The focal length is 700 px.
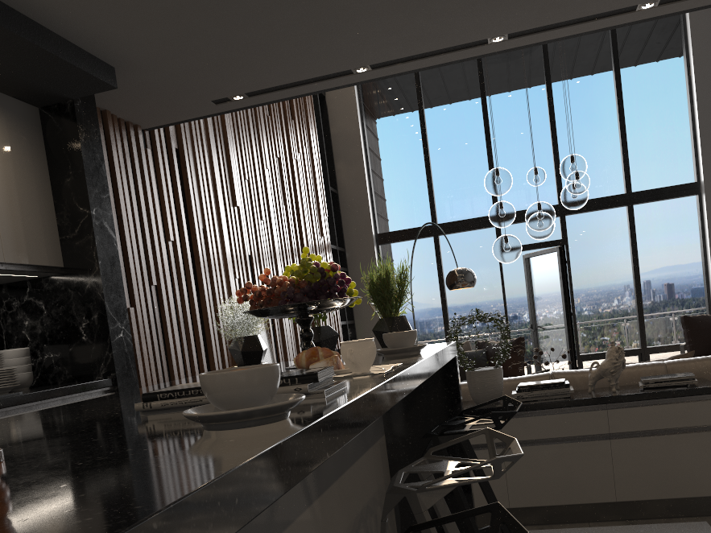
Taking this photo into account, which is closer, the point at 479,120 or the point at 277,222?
the point at 277,222

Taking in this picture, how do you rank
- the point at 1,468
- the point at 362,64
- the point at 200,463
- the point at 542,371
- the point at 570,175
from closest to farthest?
the point at 200,463
the point at 1,468
the point at 362,64
the point at 542,371
the point at 570,175

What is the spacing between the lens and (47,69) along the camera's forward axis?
327 centimetres

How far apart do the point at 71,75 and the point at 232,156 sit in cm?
259

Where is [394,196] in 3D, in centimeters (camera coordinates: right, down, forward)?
(55, -98, 1040)

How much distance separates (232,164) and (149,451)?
5.34 metres

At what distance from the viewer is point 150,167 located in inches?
180

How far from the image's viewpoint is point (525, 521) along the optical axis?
152 inches

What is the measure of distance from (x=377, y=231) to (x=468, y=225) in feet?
4.22

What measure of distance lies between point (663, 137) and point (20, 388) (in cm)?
870

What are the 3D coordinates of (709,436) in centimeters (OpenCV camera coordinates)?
(187, 90, 366)

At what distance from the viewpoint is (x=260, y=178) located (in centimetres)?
664

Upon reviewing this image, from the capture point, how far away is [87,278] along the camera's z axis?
11.8ft

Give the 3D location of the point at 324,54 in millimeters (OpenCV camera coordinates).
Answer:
(-158, -1066, 3824)

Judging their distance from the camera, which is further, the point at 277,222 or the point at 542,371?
the point at 277,222

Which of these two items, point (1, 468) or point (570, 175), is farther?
point (570, 175)

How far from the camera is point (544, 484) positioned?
3.83 m

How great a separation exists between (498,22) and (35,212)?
96.9 inches

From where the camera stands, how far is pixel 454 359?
8.28ft

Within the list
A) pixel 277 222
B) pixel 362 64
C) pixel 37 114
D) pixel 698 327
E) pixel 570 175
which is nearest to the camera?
pixel 37 114

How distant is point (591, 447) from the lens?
12.4 ft

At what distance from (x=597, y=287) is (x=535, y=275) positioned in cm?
96

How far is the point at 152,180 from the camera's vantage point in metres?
4.56
